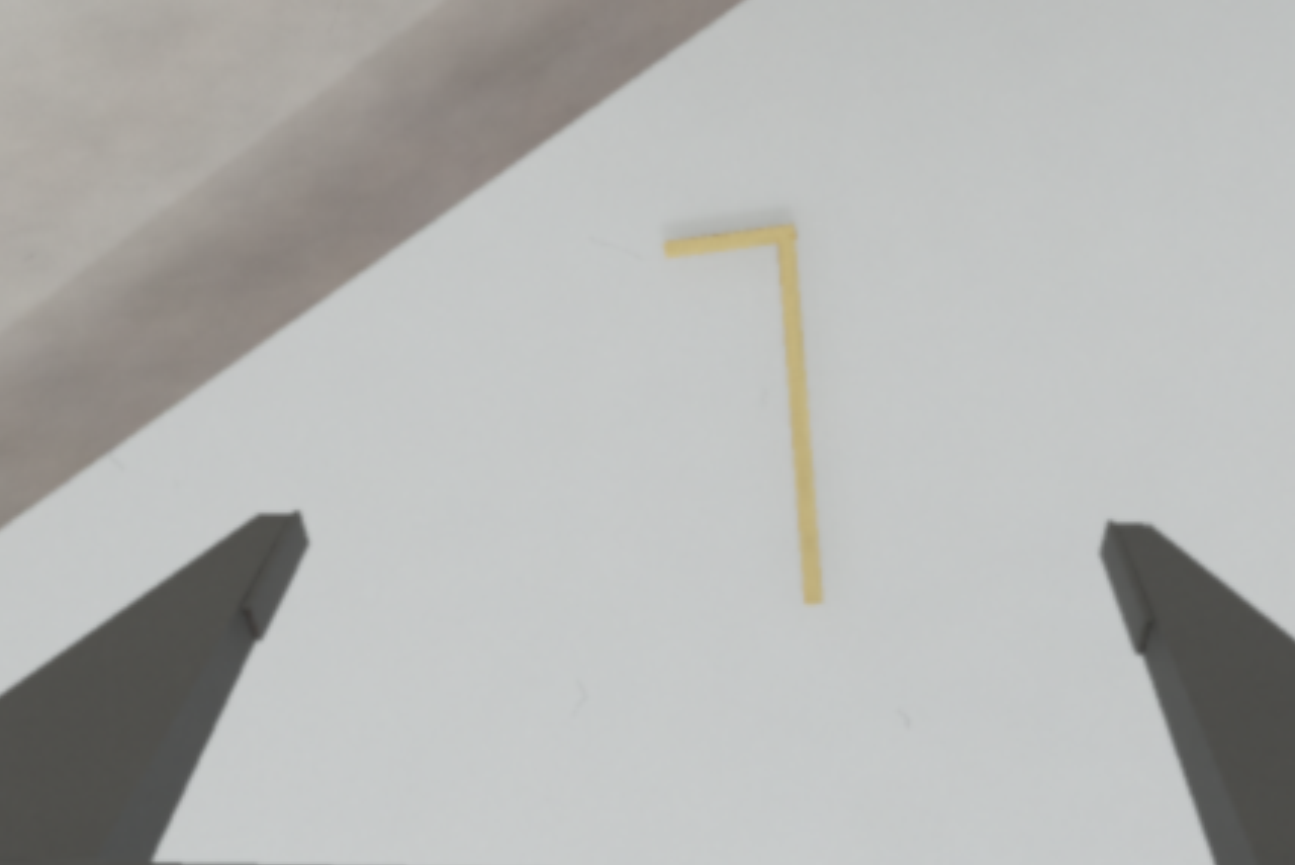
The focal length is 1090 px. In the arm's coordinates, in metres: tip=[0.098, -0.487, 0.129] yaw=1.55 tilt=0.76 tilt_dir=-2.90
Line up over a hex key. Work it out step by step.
Hex key: at (793, 371)
Where the gripper would land, going straight down: (843, 522)
Offset right in the picture ≈ -0.011 m
Offset up in the picture ≈ 0.034 m
Picture right, in the arm's axes = (cos(yaw), sin(yaw)) = (cos(1.55), sin(1.55)) = (0.021, 1.000)
Picture up, in the arm's axes = (-sin(yaw), cos(yaw)) = (-1.000, 0.021)
Move = offset right * picture right + offset up * picture up = -0.011 * (0.021, 1.000) + 0.034 * (-1.000, 0.021) = (-0.034, -0.010) m
Goal = tip + move = (0.098, -0.487) + (-0.034, -0.010) = (0.064, -0.497) m
Distance to move = sqrt((-0.034)^2 + (-0.010)^2) = 0.035 m
Lined up to begin with (within 0.02 m)? 0.035 >= 0.02, so no
